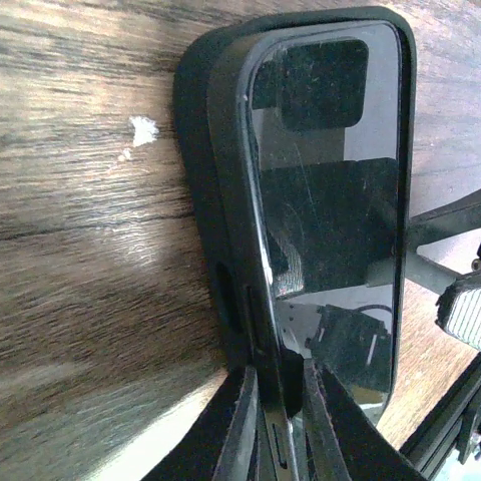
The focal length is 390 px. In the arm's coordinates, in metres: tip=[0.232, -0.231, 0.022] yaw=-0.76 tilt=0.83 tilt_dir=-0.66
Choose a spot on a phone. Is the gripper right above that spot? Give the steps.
Phone: at (295, 102)
Spot straight below the gripper: (280, 387)
Gap right in the picture ≈ 0.003 m
Gap up in the picture ≈ 0.065 m
Picture right, in the arm's axes = (cos(yaw), sin(yaw)) = (cos(-0.76), sin(-0.76)) = (0.725, -0.689)
Picture up, in the arm's axes = (-sin(yaw), cos(yaw)) = (0.689, 0.725)
Move = gap right × picture right + gap up × picture up = 0.003 × (0.725, -0.689) + 0.065 × (0.689, 0.725) = (0.047, 0.045) m
New position = tip + move = (0.232, -0.231) + (0.047, 0.045) = (0.279, -0.186) m
Length of the move = √(0.047² + 0.045²) = 0.065 m
Lined up (within 0.02 m)? 0.065 ≥ 0.02, so no
